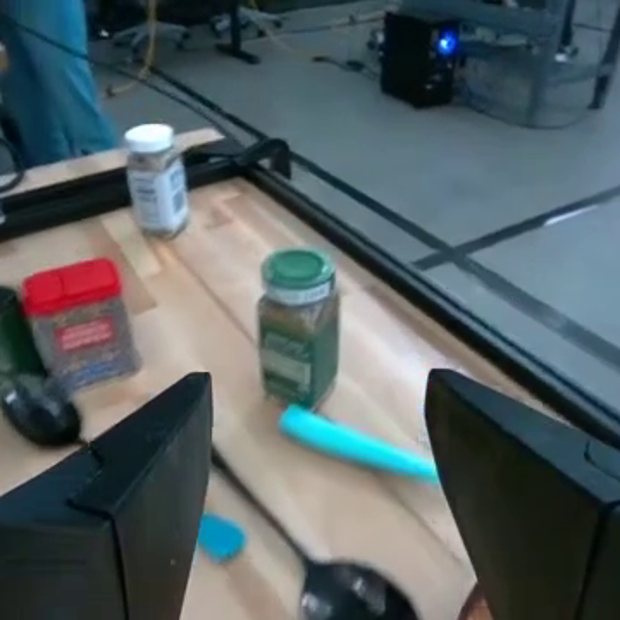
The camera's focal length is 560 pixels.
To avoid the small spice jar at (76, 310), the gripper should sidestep right.
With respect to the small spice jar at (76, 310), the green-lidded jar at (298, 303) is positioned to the right in the frame.
